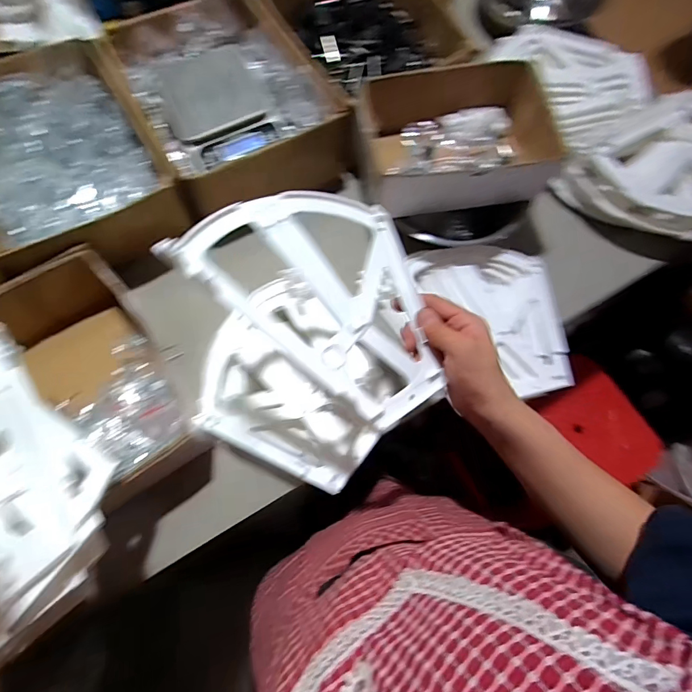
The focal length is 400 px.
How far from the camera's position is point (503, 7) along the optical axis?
871mm

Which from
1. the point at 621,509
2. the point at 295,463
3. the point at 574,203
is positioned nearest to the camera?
the point at 621,509

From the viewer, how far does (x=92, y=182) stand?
0.59m

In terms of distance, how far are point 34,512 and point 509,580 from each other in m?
0.39

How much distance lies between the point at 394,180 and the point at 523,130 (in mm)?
227

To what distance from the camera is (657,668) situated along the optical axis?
6.70 inches

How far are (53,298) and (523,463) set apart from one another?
2.019 feet

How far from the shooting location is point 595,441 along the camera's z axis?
37.16 inches

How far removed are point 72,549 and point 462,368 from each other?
37.6cm

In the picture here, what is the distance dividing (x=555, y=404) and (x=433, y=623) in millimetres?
879

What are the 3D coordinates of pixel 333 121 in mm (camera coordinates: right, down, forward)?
(-19, -335, 603)

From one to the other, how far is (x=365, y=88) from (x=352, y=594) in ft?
1.92

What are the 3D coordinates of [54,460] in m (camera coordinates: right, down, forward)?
(-0.274, 0.108, 0.367)

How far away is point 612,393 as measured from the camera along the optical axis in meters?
0.94

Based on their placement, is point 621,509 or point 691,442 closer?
point 621,509

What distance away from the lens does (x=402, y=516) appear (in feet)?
1.45

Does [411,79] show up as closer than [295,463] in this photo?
No

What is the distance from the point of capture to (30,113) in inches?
22.93

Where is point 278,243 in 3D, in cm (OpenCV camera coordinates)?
(-6.5, -9.8, 38.5)

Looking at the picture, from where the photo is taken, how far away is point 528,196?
601 mm

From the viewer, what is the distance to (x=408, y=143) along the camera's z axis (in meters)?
0.62

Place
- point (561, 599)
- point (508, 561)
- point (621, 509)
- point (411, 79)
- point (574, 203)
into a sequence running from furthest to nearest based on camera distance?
point (574, 203)
point (411, 79)
point (621, 509)
point (508, 561)
point (561, 599)

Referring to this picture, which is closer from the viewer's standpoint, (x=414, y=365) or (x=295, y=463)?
(x=414, y=365)
